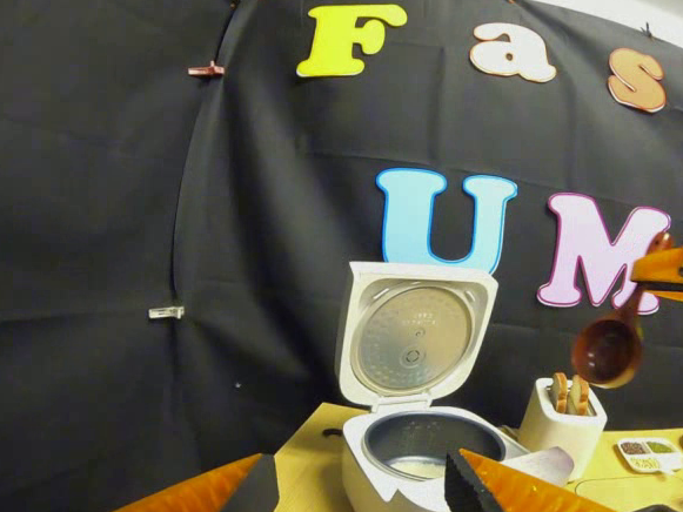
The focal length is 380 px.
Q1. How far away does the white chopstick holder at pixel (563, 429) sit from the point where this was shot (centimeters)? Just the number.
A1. 49

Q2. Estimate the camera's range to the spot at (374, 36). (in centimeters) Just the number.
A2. 86

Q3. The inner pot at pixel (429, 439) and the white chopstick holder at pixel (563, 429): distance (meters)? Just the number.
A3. 0.24

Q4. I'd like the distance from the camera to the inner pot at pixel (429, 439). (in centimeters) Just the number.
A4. 54

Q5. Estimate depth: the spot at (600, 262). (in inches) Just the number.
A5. 30

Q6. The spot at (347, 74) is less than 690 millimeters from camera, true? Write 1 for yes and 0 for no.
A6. 0

